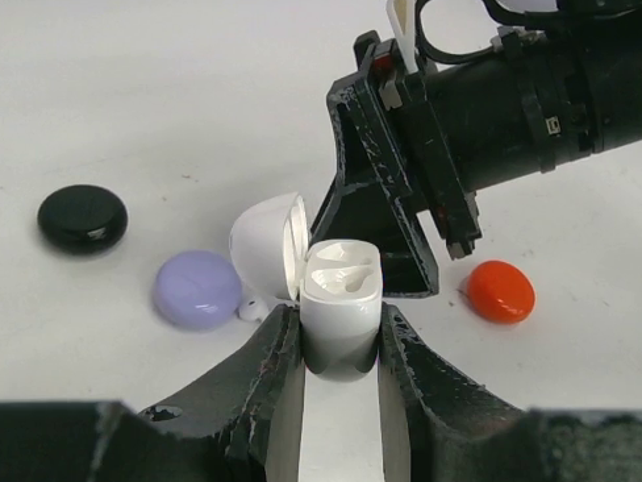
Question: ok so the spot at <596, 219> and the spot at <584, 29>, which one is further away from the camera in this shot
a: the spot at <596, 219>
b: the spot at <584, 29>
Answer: a: the spot at <596, 219>

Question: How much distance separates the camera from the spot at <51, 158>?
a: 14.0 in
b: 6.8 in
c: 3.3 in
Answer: a: 14.0 in

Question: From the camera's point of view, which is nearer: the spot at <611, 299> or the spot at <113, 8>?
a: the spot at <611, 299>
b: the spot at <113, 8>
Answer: a: the spot at <611, 299>

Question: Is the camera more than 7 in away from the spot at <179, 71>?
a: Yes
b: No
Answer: a: Yes

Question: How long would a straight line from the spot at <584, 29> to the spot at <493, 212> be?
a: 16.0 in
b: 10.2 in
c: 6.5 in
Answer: b: 10.2 in

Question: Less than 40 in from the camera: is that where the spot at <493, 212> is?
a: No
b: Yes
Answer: b: Yes

